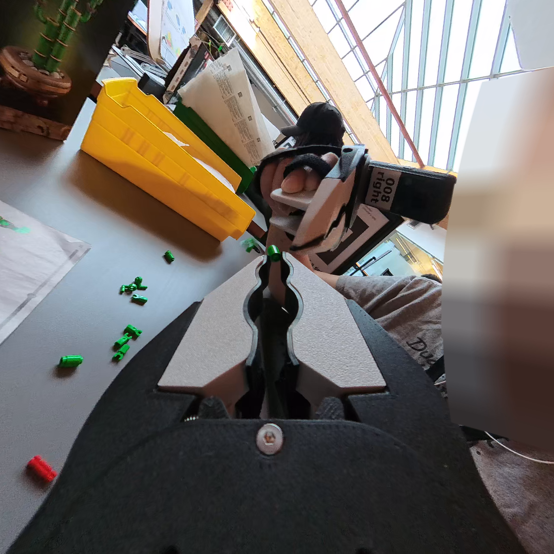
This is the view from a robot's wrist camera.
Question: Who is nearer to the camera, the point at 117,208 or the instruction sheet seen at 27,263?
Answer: instruction sheet seen at 27,263

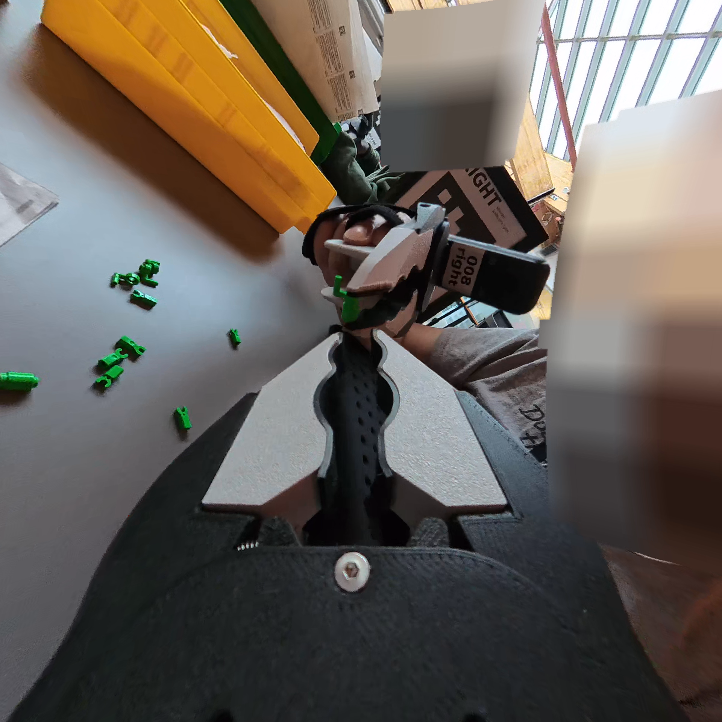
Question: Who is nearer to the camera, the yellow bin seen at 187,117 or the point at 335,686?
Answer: point at 335,686

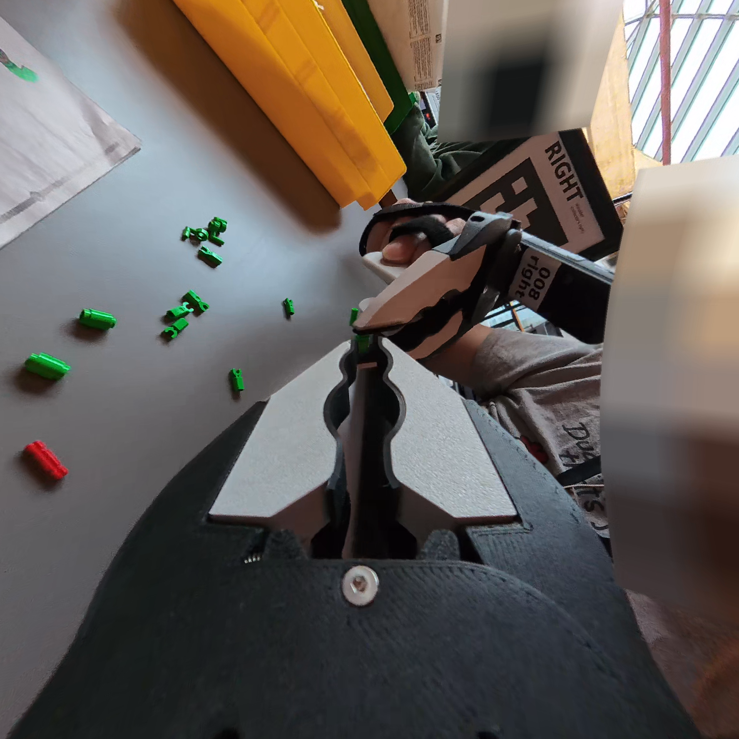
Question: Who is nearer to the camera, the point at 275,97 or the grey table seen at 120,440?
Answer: grey table seen at 120,440

